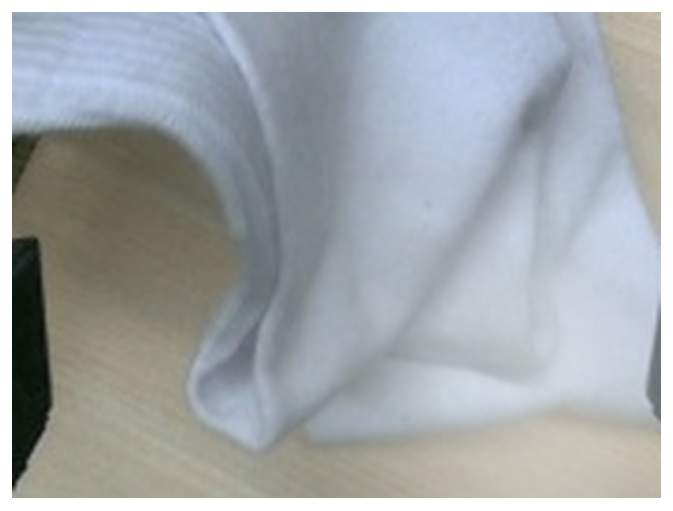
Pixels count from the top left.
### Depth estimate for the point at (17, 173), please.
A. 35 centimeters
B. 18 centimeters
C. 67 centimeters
B. 18 centimeters

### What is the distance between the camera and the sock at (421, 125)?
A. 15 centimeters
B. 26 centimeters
A. 15 centimeters

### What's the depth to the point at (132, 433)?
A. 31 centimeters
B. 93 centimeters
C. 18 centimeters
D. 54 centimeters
C. 18 centimeters

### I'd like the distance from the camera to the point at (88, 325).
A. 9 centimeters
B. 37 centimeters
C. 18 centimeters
C. 18 centimeters

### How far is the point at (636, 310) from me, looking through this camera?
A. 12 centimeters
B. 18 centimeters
B. 18 centimeters

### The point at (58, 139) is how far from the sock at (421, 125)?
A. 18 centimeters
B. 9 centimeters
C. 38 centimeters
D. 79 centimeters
B. 9 centimeters

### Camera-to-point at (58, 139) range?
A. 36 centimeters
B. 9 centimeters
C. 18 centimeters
C. 18 centimeters

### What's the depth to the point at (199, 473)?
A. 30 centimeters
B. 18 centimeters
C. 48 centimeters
B. 18 centimeters

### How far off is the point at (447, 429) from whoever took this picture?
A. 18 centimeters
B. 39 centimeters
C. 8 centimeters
A. 18 centimeters

